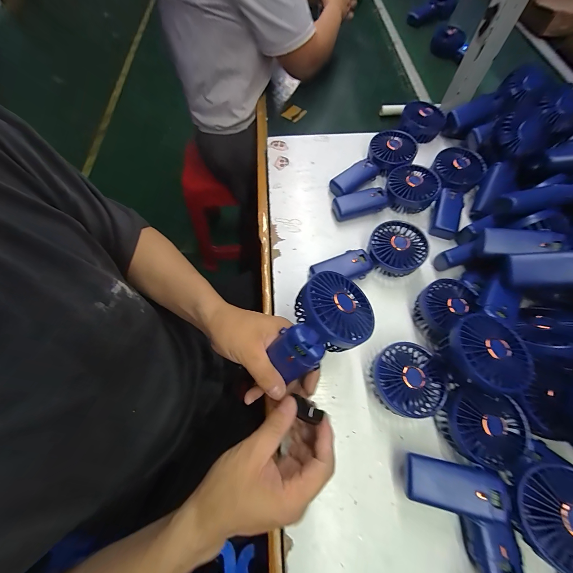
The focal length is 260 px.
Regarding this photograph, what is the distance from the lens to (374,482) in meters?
0.308

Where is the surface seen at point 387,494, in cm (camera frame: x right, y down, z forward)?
(11.6, 24.0, 30.3)

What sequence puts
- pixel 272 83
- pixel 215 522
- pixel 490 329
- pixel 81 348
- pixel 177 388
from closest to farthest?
1. pixel 215 522
2. pixel 81 348
3. pixel 490 329
4. pixel 177 388
5. pixel 272 83

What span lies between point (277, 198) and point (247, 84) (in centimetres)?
37.2

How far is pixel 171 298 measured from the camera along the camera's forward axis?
0.341 meters

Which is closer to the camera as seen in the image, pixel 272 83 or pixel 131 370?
pixel 131 370

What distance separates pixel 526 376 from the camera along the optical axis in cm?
28.1

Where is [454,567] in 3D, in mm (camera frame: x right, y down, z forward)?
(178, 298, 279)

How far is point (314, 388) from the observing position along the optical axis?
0.871 feet

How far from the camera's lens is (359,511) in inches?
11.68

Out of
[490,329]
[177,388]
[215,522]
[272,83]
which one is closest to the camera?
[215,522]

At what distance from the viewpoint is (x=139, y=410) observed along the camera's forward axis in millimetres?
316

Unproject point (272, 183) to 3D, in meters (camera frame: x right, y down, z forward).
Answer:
(-0.026, -0.201, 0.510)

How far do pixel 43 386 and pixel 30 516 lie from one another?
0.292 feet

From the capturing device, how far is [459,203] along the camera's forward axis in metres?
0.464

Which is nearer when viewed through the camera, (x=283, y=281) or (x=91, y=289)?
(x=91, y=289)

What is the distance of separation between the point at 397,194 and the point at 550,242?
0.691 feet

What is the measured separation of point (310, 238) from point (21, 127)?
0.357 metres

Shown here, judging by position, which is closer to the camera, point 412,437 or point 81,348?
point 81,348

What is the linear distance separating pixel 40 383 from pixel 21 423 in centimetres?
2.8

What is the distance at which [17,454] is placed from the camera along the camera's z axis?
18.3cm

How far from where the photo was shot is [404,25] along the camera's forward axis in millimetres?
904

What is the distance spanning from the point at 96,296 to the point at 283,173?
400 mm
